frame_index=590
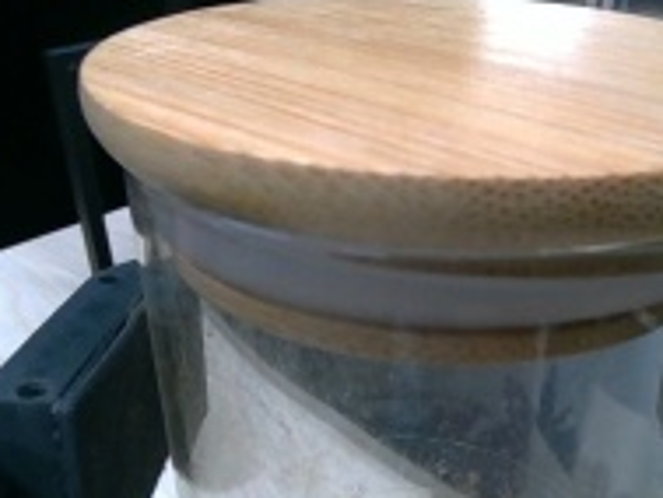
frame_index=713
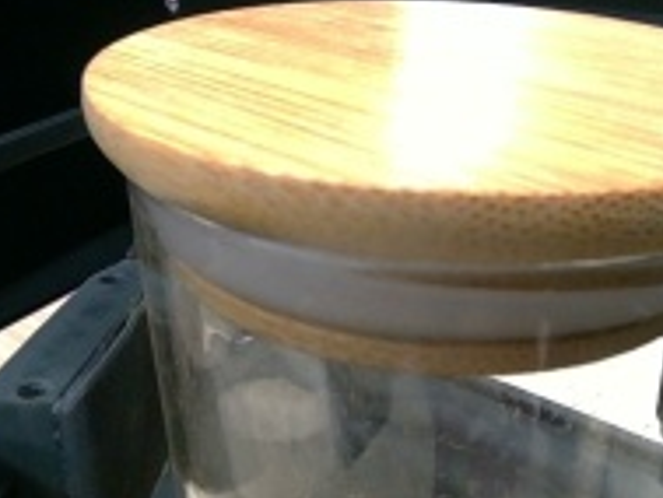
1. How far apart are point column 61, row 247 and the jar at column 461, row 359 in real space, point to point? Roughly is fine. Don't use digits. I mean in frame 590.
Nineteen inches
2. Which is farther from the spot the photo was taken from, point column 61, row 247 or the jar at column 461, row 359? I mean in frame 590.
Point column 61, row 247
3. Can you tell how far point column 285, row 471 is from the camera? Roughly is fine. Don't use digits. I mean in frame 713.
Two inches
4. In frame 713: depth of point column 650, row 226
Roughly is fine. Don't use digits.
Two inches
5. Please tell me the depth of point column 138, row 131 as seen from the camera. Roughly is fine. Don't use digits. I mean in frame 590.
Two inches
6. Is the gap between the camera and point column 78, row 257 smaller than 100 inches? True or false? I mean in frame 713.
True
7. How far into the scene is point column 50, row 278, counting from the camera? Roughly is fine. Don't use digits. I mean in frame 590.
Eighteen inches
